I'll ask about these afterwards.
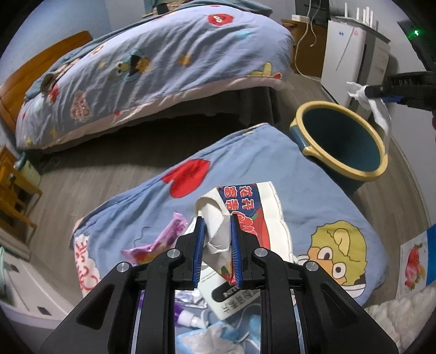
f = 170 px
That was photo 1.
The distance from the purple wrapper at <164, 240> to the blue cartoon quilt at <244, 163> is 0.191 meters.
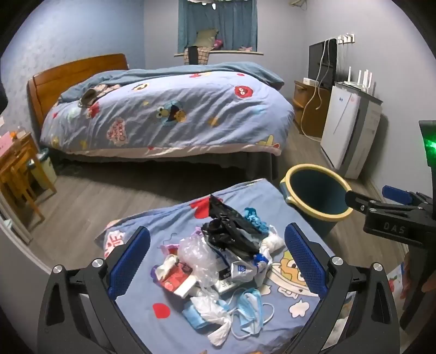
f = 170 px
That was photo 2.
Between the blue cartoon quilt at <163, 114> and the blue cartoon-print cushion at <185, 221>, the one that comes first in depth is the blue cartoon-print cushion.
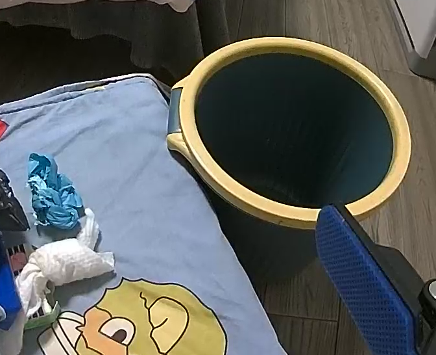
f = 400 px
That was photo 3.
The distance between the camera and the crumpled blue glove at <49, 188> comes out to 0.329 meters.
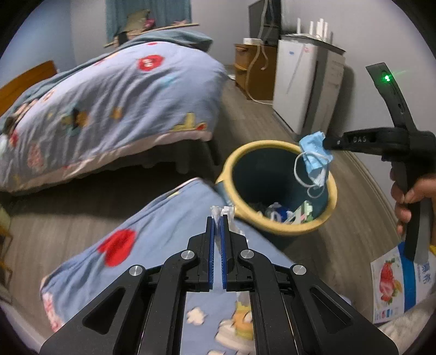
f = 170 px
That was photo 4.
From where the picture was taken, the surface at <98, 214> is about 0.573 meters away.
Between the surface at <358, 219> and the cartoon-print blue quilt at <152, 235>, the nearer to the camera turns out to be the cartoon-print blue quilt at <152, 235>.
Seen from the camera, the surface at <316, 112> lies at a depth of 0.738 meters.
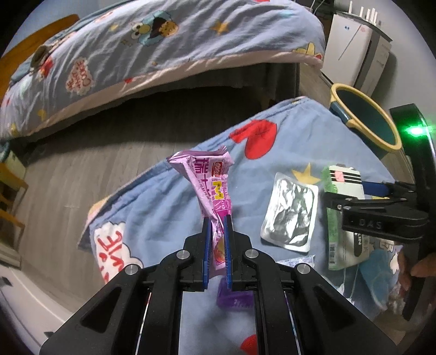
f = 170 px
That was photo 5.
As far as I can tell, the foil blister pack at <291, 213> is 0.191 meters from the camera.
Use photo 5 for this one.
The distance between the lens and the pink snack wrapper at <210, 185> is 0.142 meters.
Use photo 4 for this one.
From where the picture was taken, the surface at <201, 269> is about 0.068 meters away.
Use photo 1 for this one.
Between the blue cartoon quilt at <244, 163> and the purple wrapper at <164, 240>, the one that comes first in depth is the purple wrapper.
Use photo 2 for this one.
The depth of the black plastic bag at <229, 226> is 0.255 meters.
